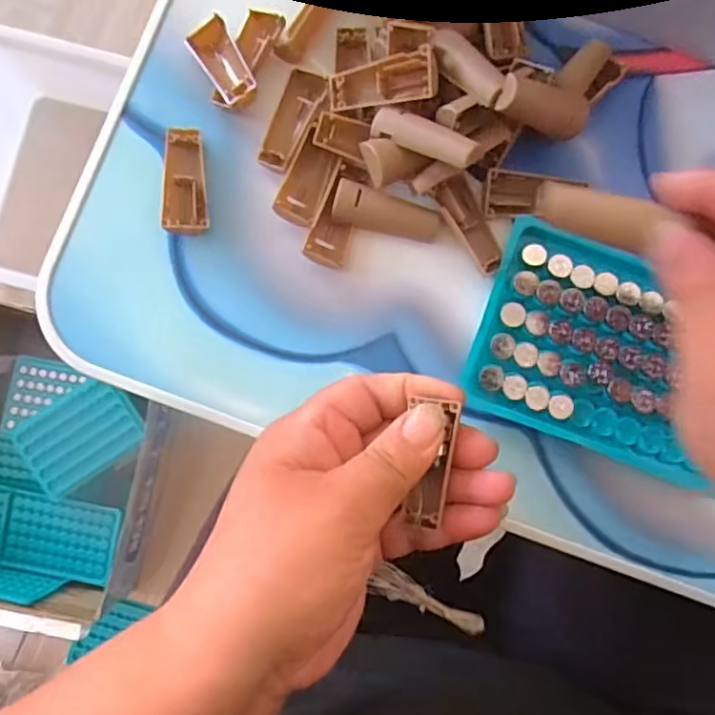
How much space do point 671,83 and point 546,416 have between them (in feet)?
0.601

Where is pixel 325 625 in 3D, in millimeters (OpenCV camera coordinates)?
(-10, 87, 203)

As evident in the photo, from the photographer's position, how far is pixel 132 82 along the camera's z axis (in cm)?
30.6

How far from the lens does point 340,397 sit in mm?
246

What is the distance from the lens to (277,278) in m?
0.303

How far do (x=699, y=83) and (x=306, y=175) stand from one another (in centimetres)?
20.6

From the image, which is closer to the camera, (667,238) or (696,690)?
(667,238)

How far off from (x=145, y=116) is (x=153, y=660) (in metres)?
0.241

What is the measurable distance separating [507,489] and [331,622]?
3.19 inches

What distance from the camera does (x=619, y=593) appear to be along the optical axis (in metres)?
0.320

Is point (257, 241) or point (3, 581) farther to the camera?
point (3, 581)

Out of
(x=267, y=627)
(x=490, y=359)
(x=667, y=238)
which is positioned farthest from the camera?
(x=490, y=359)

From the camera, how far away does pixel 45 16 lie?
836 mm

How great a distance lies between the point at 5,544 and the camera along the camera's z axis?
0.723 meters

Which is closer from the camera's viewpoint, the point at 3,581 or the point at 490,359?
the point at 490,359

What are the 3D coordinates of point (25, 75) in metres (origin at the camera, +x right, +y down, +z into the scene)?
(-0.400, -0.340, 0.759)

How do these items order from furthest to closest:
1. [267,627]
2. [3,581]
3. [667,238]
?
[3,581]
[667,238]
[267,627]

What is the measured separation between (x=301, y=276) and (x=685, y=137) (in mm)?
204

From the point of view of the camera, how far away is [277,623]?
0.632 ft

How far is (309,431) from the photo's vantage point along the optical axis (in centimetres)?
22.9

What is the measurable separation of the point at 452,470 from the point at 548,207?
105 mm

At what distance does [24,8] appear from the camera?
83.7 centimetres

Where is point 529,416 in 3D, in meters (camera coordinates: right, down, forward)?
(0.080, 0.027, 0.292)
